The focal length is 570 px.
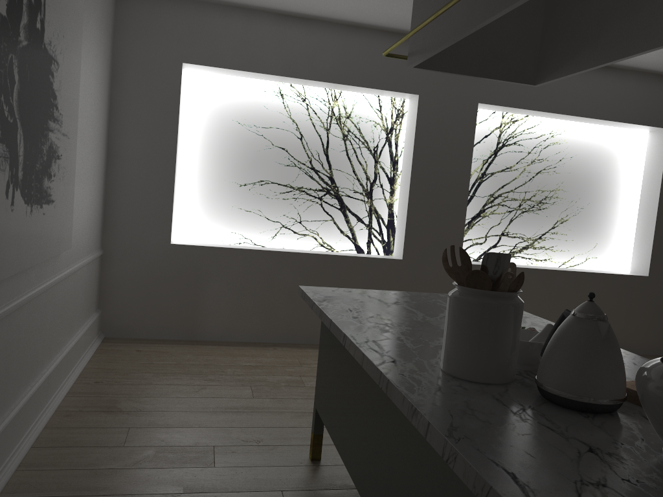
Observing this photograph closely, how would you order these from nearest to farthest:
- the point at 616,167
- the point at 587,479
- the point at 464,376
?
the point at 587,479
the point at 464,376
the point at 616,167

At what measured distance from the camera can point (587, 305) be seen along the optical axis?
1.19 m

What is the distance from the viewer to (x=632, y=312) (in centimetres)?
496

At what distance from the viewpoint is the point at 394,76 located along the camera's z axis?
429 centimetres

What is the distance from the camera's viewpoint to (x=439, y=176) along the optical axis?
445 cm

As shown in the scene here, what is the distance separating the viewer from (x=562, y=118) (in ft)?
15.8

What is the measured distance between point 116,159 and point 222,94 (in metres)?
0.99

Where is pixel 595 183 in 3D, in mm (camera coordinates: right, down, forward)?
(2395, -591, 5212)

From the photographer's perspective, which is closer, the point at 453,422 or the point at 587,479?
the point at 587,479

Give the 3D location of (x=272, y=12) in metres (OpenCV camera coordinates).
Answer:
(-0.41, -1.66, 4.05)

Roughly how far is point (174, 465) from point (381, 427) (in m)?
1.10

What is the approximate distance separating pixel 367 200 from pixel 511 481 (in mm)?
4015

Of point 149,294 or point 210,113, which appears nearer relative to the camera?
point 149,294

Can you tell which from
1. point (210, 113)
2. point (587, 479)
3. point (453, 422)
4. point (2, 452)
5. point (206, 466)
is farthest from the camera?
point (210, 113)

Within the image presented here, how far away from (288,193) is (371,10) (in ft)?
5.00

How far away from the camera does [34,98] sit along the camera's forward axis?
2.08 meters

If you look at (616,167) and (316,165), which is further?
(616,167)

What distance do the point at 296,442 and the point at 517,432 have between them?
1.74 metres

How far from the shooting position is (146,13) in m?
3.88

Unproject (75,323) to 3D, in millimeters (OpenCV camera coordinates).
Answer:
(-1457, 429, 3266)

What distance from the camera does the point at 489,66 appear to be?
1630 millimetres

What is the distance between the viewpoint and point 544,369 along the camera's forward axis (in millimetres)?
1197

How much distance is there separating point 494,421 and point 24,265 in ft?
5.84
